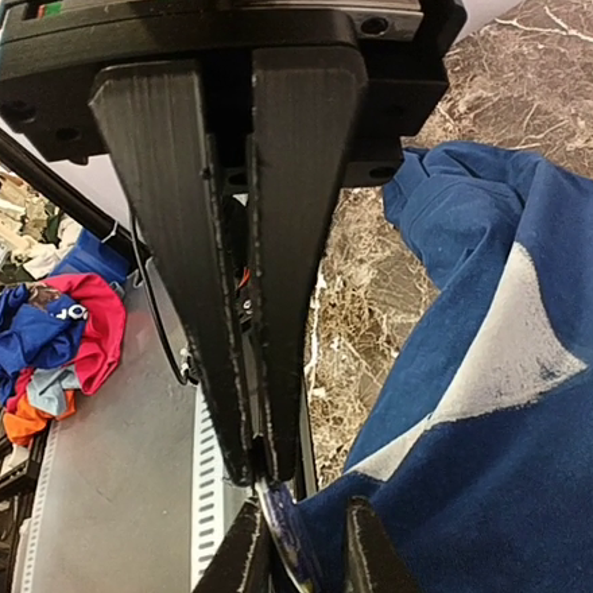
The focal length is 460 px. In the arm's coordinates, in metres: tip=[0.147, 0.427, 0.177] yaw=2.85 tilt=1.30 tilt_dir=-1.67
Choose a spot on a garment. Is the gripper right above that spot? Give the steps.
Garment: pixel (589, 497)
Going straight down, the gripper lands at: (309, 515)
Gap right in the image ≈ 0.056 m
Gap up in the image ≈ 0.008 m
Image right, in the arm's axes = (cos(yaw), sin(yaw)) = (cos(2.85), sin(2.85)) = (-0.958, 0.287)
Image up, in the arm's axes = (-sin(yaw), cos(yaw)) = (-0.287, -0.958)
Move = gap right · image right + gap up · image up = 0.056 · (-0.958, 0.287) + 0.008 · (-0.287, -0.958) = (-0.056, 0.008) m
Target = tip + move = (0.147, 0.427) + (-0.056, 0.008) = (0.091, 0.435) m
Distance to move = √((-0.056)² + 0.008²) = 0.057 m
Lined up (within 0.02 m)? 0.057 ≥ 0.02, so no
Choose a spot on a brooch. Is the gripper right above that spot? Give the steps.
Brooch: pixel (283, 539)
Going straight down, the gripper lands at: (309, 515)
Gap right in the image ≈ 0.006 m (measured parallel to the ground, though from here the point appears left of the landing spot)
Gap up in the image ≈ -0.010 m
Image right, in the arm's axes = (cos(yaw), sin(yaw)) = (cos(2.85), sin(2.85)) = (-0.958, 0.287)
Image up, in the arm's axes = (-sin(yaw), cos(yaw)) = (-0.287, -0.958)
Move = gap right · image right + gap up · image up = 0.006 · (-0.958, 0.287) + (-0.010) · (-0.287, -0.958) = (-0.003, 0.011) m
Target = tip + move = (0.147, 0.427) + (-0.003, 0.011) = (0.144, 0.438) m
Distance to move = √((-0.003)² + 0.011²) = 0.011 m
Lined up (within 0.02 m)? 0.011 < 0.02, so yes
